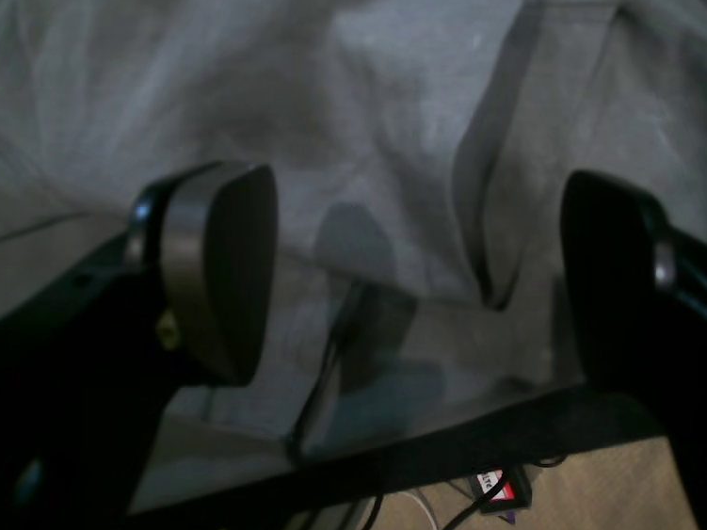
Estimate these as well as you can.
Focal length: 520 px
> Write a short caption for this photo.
A dark gripper hovers with its jaws open over a rumpled grey cloth.
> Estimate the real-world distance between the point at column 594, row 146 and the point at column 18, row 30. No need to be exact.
Roughly 19 cm.
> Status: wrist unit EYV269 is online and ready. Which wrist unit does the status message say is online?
The status message says wrist unit EYV269 is online.
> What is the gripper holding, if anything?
Nothing, its jaws look open and empty.
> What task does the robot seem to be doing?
It seems to be handling or folding a piece of grey cloth.
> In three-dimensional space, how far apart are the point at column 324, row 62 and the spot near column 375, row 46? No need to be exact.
Roughly 2 cm.
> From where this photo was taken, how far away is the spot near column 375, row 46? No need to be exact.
Roughly 15 cm.
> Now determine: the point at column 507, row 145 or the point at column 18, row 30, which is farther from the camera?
The point at column 18, row 30.
